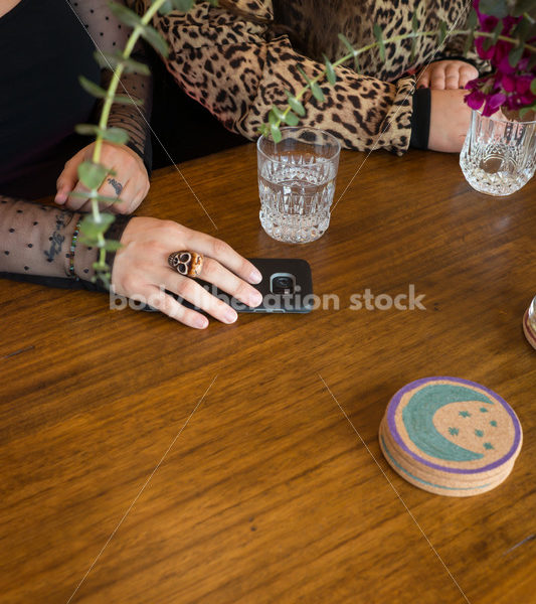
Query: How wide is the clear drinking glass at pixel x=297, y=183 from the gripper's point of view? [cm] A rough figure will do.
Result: 7cm
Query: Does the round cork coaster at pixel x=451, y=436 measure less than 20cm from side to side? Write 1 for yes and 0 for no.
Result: 1
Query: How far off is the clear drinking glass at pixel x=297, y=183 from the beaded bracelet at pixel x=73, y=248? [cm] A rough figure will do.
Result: 20cm
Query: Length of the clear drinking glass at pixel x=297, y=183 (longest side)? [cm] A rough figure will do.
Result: 10cm
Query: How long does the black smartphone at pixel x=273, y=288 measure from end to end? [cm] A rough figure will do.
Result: 14cm
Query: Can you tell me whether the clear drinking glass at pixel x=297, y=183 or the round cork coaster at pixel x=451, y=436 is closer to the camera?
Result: the round cork coaster
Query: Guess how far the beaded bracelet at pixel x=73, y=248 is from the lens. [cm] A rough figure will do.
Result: 78cm
